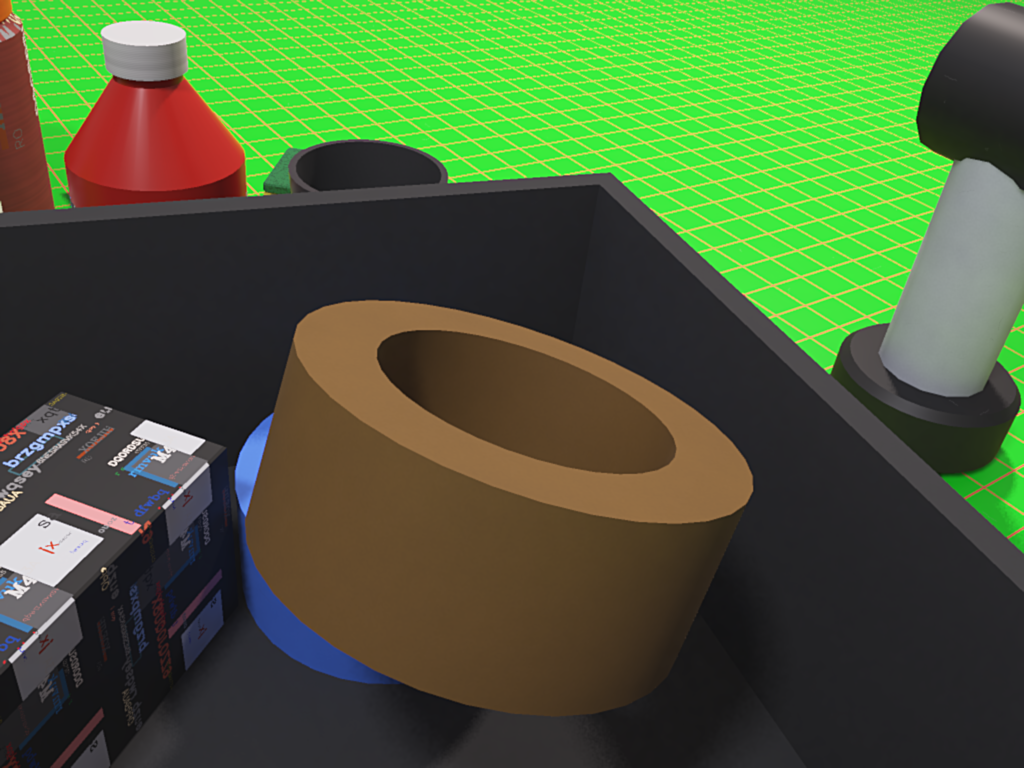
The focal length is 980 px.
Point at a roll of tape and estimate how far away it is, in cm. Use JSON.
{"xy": [484, 523], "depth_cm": 18.7}
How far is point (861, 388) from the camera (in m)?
0.462
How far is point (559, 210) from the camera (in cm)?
40.0
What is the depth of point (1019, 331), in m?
0.588
